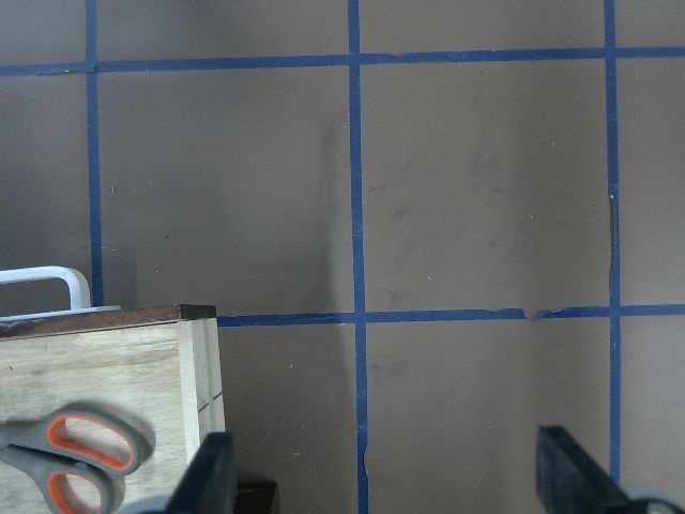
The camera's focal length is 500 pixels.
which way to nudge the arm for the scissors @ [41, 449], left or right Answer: left
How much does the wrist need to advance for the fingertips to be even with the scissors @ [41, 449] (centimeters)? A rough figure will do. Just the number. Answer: 17
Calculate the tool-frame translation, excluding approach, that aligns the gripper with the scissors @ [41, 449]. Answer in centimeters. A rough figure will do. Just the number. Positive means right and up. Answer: -22, -9
